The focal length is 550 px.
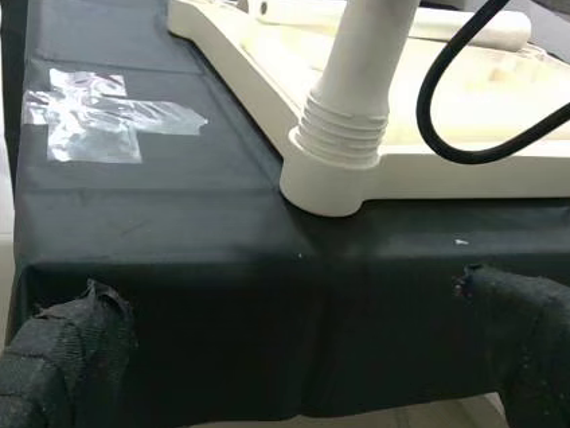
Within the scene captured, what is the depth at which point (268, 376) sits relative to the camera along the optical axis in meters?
0.31

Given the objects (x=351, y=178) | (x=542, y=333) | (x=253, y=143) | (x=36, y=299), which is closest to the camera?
(x=542, y=333)

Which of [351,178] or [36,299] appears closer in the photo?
[36,299]

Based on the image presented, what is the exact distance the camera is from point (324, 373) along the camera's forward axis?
0.32 metres

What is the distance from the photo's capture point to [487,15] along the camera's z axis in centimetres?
25.5

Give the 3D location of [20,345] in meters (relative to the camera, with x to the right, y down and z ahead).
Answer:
(-0.038, 0.019, 0.074)

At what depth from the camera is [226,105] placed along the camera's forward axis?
45.5 cm

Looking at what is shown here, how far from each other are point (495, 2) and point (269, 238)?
0.16m

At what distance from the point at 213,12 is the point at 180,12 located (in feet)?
0.15

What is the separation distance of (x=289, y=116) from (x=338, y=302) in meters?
0.14

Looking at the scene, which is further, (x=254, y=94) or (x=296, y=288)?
(x=254, y=94)

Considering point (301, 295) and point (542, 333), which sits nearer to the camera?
point (542, 333)

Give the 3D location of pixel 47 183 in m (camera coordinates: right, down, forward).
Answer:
(-0.134, -0.017, 0.301)

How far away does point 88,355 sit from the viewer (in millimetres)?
79

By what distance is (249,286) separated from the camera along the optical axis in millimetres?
283

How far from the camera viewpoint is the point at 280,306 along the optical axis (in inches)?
11.53

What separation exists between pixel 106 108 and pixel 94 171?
0.312 ft

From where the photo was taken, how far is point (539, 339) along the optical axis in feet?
0.27

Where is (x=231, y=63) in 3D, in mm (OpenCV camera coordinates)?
(-47, -129, 479)

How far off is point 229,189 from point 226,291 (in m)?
0.09

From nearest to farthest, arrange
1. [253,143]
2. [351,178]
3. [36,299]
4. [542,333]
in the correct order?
[542,333] < [36,299] < [351,178] < [253,143]

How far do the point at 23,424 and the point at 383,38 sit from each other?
267 millimetres

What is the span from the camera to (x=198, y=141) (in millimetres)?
389
